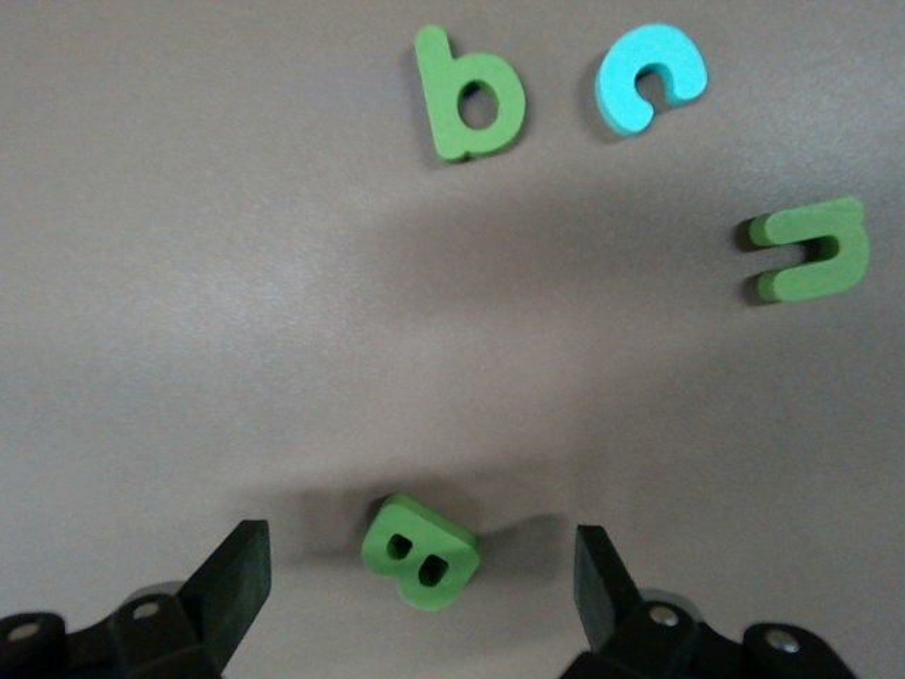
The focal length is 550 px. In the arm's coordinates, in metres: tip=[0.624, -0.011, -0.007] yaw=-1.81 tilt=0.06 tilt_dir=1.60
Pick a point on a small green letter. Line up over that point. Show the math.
Small green letter: pixel (447, 77)
Going straight down, the gripper lands at: (422, 552)
Offset right in the picture ~ 0.011 m
Offset up in the picture ~ 0.131 m
Picture right, in the arm's axes = (cos(yaw), sin(yaw)) = (cos(-1.81), sin(-1.81)) = (-0.237, -0.972)
Picture up, in the arm's axes = (-sin(yaw), cos(yaw)) = (0.972, -0.237)
Move = offset right * picture right + offset up * picture up = 0.011 * (-0.237, -0.972) + 0.131 * (0.972, -0.237) = (0.125, -0.042) m
New position = tip + move = (0.624, -0.011) + (0.125, -0.042) = (0.749, -0.053) m
Distance to move = sqrt(0.125**2 + (-0.042)**2) = 0.132 m
Lined up before the move (within 0.02 m)? 0.132 >= 0.02, so no
